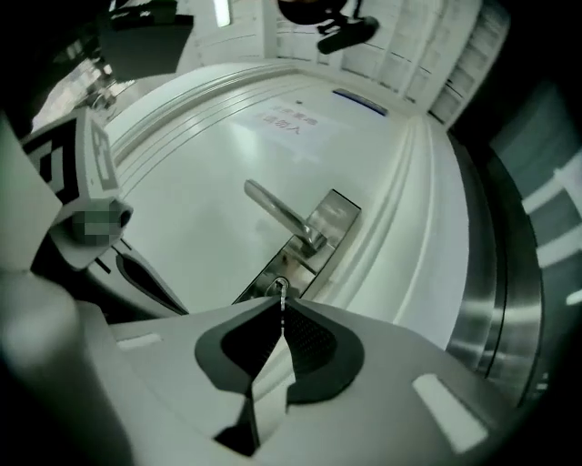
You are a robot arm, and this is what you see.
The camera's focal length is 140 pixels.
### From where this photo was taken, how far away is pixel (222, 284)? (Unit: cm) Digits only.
18.9

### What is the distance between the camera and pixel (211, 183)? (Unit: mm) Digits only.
252

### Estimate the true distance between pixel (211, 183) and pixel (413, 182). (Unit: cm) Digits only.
43.2

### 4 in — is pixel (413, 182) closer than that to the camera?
no

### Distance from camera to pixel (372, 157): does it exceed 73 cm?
no

